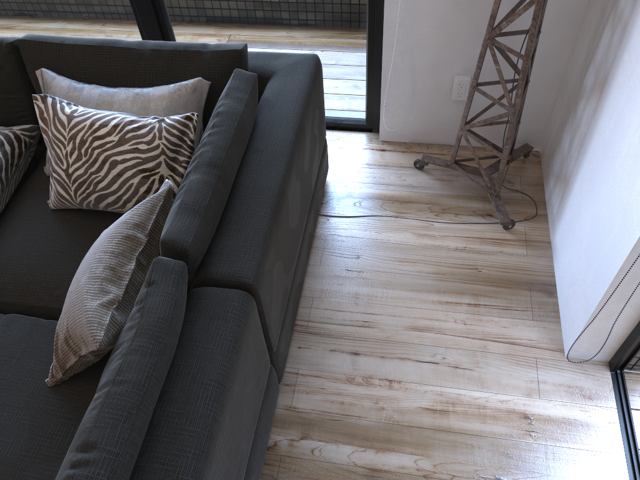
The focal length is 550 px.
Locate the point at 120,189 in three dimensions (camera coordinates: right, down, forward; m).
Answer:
(-0.58, -0.17, 1.62)

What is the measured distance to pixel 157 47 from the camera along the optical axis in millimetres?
1775

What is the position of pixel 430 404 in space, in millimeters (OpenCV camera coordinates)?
(340, 479, 1698)

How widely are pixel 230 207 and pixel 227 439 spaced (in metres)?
0.59

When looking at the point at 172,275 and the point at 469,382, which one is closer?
the point at 172,275

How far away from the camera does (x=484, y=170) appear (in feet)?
7.27

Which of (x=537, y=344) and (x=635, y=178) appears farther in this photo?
(x=537, y=344)

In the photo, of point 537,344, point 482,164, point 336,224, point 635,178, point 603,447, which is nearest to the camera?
point 635,178

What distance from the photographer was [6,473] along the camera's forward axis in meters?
1.26

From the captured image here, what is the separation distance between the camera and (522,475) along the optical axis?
155 centimetres

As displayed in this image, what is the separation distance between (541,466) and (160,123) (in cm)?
146

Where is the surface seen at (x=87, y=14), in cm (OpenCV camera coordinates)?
(-97, -97, 231)

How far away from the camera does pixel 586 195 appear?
1710 mm

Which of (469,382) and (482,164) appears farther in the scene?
(482,164)

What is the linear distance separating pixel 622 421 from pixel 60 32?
260cm

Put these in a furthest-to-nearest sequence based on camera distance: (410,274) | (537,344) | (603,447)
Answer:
(410,274) > (537,344) > (603,447)

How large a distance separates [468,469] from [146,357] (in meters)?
0.99

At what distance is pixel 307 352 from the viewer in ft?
6.02

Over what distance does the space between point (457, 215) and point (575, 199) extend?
0.47 metres

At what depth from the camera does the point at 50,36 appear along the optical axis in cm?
184

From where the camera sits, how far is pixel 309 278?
2022 mm

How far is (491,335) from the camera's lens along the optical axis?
6.02 ft

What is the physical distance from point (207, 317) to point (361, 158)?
4.43 ft
